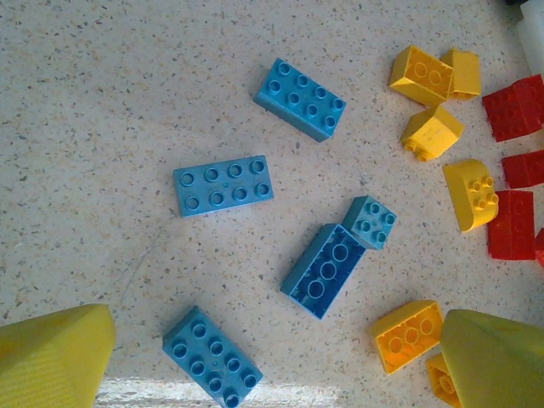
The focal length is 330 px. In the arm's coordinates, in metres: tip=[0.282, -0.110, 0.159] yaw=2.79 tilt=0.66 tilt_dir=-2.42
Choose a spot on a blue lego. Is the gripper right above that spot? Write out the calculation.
Blue lego: pixel (325, 265)
Where the gripper would land: (204, 270)
Error right in the image ≈ 0.086 m
Error up in the image ≈ 0.003 m
Image right, in the arm's axes = (cos(yaw), sin(yaw)) = (cos(2.79), sin(2.79)) = (-0.939, 0.344)
Image up, in the arm's axes = (-sin(yaw), cos(yaw)) = (-0.344, -0.939)
Move = error right · image right + error up · image up = 0.086 · (-0.939, 0.344) + 0.003 · (-0.344, -0.939) = (-0.082, 0.027) m
Target = tip + move = (0.282, -0.110) + (-0.082, 0.027) = (0.200, -0.083) m
Distance to move = √((-0.082)² + 0.027²) = 0.086 m
Lined up (within 0.02 m)? 0.086 ≥ 0.02, so no
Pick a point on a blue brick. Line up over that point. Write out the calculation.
Blue brick: pixel (295, 98)
Where the gripper would land: (204, 270)
Error right in the image ≈ 0.059 m
Error up in the image ≈ 0.124 m
Image right, in the arm's axes = (cos(yaw), sin(yaw)) = (cos(2.79), sin(2.79)) = (-0.939, 0.344)
Image up, in the arm's axes = (-sin(yaw), cos(yaw)) = (-0.344, -0.939)
Move = error right · image right + error up · image up = 0.059 · (-0.939, 0.344) + 0.124 · (-0.344, -0.939) = (-0.098, -0.096) m
Target = tip + move = (0.282, -0.110) + (-0.098, -0.096) = (0.184, -0.206) m
Distance to move = √((-0.098)² + (-0.096)²) = 0.137 m
Lined up already (within 0.02 m)? 0.137 ≥ 0.02, so no
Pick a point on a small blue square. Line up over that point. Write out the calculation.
Small blue square: pixel (369, 220)
Where the gripper would land: (204, 270)
Error right in the image ≈ 0.122 m
Error up in the image ≈ 0.036 m
Image right, in the arm's axes = (cos(yaw), sin(yaw)) = (cos(2.79), sin(2.79)) = (-0.939, 0.344)
Image up, in the arm's axes = (-sin(yaw), cos(yaw)) = (-0.344, -0.939)
Move = error right · image right + error up · image up = 0.122 · (-0.939, 0.344) + 0.036 · (-0.344, -0.939) = (-0.127, 0.008) m
Target = tip + move = (0.282, -0.110) + (-0.127, 0.008) = (0.155, -0.102) m
Distance to move = √((-0.127)² + 0.008²) = 0.127 m
Lined up already (within 0.02 m)? 0.127 ≥ 0.02, so no
